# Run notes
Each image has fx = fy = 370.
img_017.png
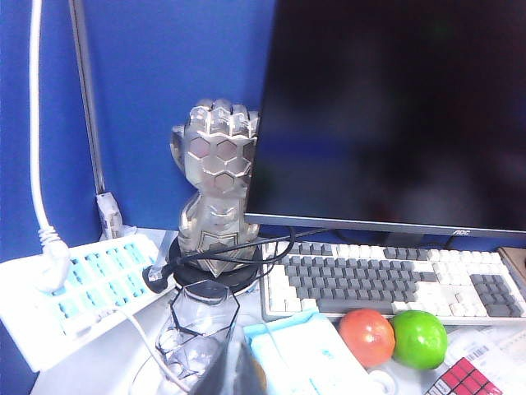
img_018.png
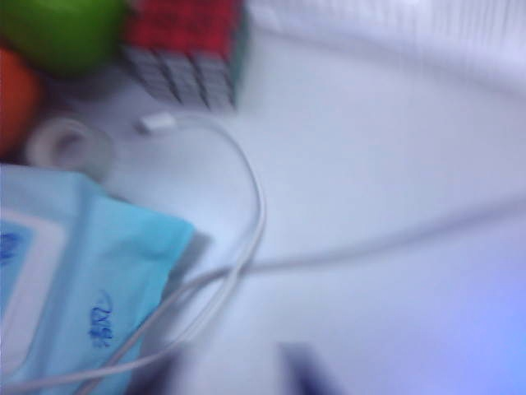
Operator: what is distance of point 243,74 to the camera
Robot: Depth: 10.3 inches.
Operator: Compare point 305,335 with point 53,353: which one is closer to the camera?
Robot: Point 53,353 is nearer.
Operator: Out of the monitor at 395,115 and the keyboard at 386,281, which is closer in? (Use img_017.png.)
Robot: It's the monitor.
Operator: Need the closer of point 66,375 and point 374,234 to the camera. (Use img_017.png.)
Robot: Should be point 66,375.
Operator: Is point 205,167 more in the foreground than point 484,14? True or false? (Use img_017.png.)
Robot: false
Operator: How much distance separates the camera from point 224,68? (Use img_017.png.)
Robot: Point 224,68 sits about 20.2 inches away.
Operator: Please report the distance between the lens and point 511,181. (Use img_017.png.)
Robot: It's about 18.5 inches away.
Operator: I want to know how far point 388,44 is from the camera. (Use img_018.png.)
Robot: The depth is 10.3 inches.
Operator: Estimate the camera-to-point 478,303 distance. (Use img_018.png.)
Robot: I'd say 8.6 inches.
